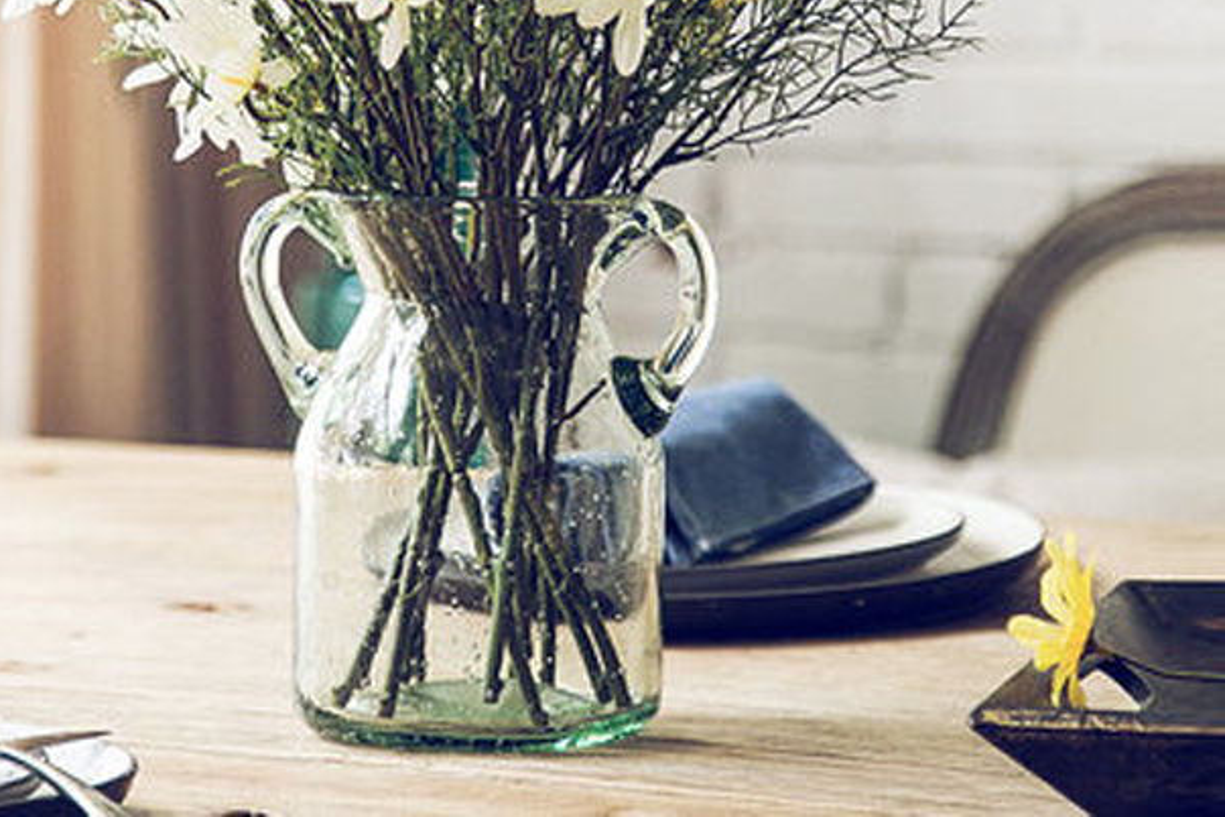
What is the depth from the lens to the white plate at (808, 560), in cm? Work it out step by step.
Edges: (684, 594), (945, 495)
Real size across the view ≈ 12.0 cm
Apparent size = √((945 − 684)² + (594 − 495)²) = 279 px
Focal length ≈ 4350 px
Depth = focal length × real size ÷ apparent size = 4350 × 12.0 ÷ 279 = 187.1 cm
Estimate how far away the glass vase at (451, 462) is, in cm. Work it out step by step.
Edges: (479, 195), (479, 749)
Real size across the view ≈ 20.1 cm
Apparent size = 749 − 195 = 554 px
Depth = focal length × real size ÷ apparent size = 4350 × 20.1 ÷ 554 = 157.8 cm
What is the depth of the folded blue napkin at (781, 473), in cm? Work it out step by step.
Edges: (665, 480), (875, 480)
Real size across the view ≈ 9.2 cm
Apparent size = 875 − 665 = 210 px
Depth = focal length × real size ÷ apparent size = 4350 × 9.2 ÷ 210 = 190.6 cm
